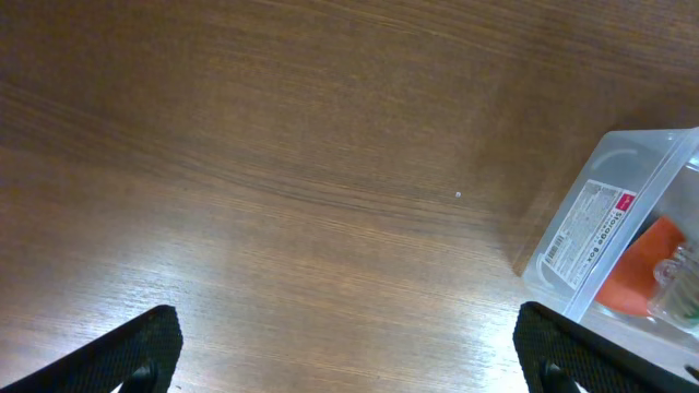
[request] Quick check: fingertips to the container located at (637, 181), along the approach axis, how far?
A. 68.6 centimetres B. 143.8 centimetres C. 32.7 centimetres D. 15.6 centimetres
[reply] D
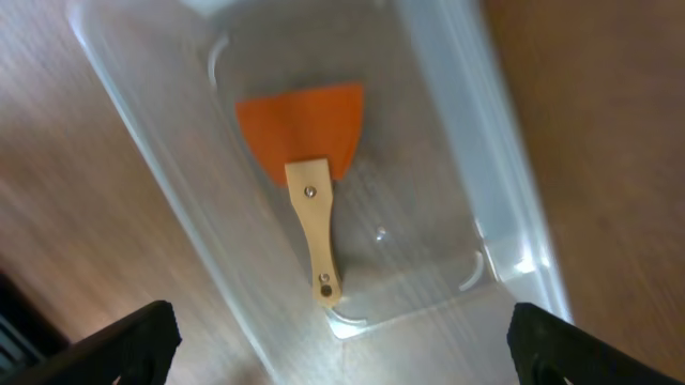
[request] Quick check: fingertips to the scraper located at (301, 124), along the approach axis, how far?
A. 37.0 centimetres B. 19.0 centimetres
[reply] B
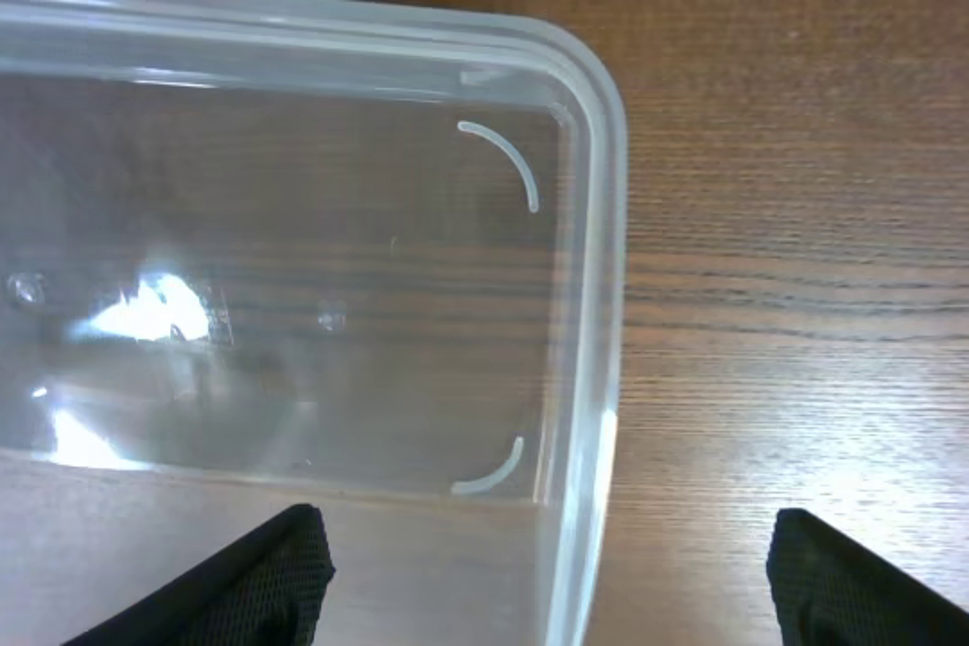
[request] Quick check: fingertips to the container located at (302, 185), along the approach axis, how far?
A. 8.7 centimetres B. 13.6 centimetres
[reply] B
